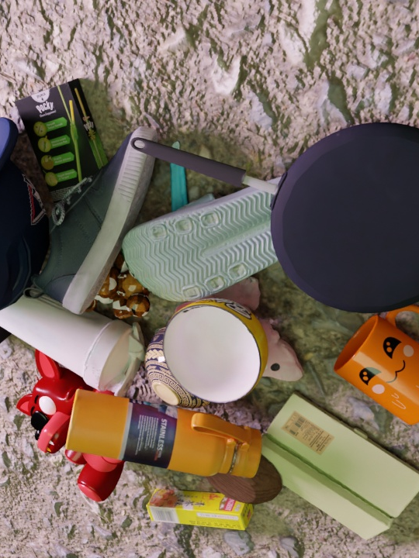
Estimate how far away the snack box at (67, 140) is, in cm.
86.2
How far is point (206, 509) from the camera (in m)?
0.998
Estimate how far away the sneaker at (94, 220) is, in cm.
81.4
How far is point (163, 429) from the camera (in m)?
0.828
